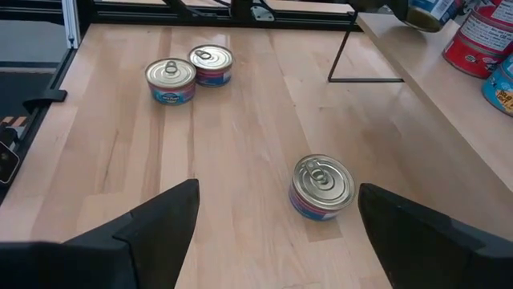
- Is the tin lid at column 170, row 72 closer to the right or left edge of the photo?
= left
- In a per-half count of items, which half's total, right or left, does the tin lid not add to?
= right
